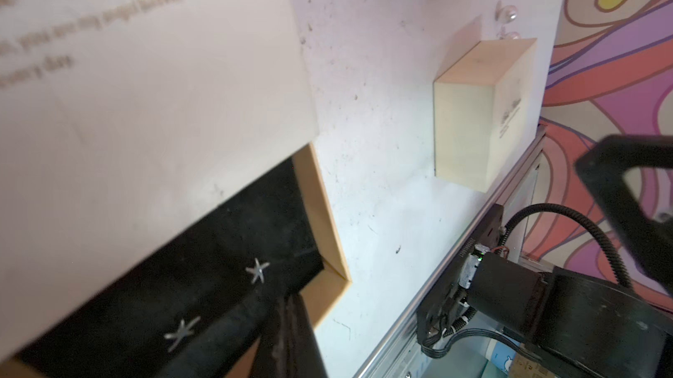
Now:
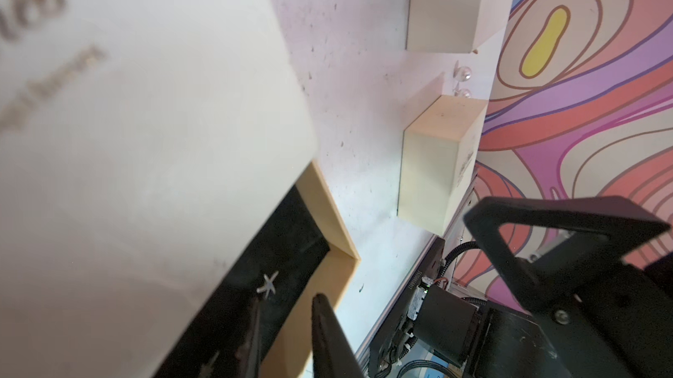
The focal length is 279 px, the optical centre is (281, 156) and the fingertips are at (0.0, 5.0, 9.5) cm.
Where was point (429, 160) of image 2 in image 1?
[463, 111]
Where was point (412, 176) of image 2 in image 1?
[447, 131]
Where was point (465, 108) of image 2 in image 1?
[506, 50]
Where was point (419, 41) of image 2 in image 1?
out of view
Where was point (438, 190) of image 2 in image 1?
[477, 143]
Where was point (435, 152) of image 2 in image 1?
[469, 101]
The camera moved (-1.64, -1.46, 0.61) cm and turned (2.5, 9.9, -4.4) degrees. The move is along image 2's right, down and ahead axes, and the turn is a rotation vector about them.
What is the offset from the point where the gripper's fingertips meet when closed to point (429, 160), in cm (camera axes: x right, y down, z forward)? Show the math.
Match in image 1: (463, 111)
Lens distortion: small
Without the rotation = (463, 111) rotated by (-2.5, -9.9, 4.4) degrees = (402, 138)
Disparity in x = 402 - 429 = -27 px
Pixels from centre = 402 - 281 = 121 px
Depth = (focal length * move right - pixels from centre * move ahead) / disparity = (279 * (-1.64) - 121 * 0.61) / (-27) = (-457.56 - 73.81) / (-27) = -531.37 / (-27) = 19.7 cm
Right of the camera = (x - centre x) * depth / focal length = (429 - 281) * 19.7 / 279 = 10.5 cm
Down from the camera = (y - centre y) * depth / focal length = (160 - 156) * 19.7 / 279 = 0.3 cm
From the fingertips = (right, down, depth) - fingertips = (10.5, 0.3, 19.7) - (0.0, 5.0, 9.5) = (10.5, -4.7, 10.2) cm
Between the fingers? no
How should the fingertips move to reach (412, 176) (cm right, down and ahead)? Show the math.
Match in image 1: (447, 131)
Lens distortion: small
Without the rotation = (447, 131) rotated by (-2.5, -9.9, 4.4) degrees = (388, 155)
Disparity in x = 388 - 412 = -24 px
Pixels from centre = 388 - 281 = 107 px
Depth = (focal length * move right - pixels from centre * move ahead) / disparity = (279 * (-1.64) - 107 * 0.61) / (-24) = (-457.56 - 65.27) / (-24) = -522.83 / (-24) = 21.8 cm
Right of the camera = (x - centre x) * depth / focal length = (412 - 281) * 21.8 / 279 = 10.2 cm
Down from the camera = (y - centre y) * depth / focal length = (176 - 156) * 21.8 / 279 = 1.6 cm
From the fingertips = (right, down, depth) - fingertips = (10.2, 1.6, 21.8) - (0.0, 5.0, 9.5) = (10.2, -3.4, 12.3) cm
Between the fingers? no
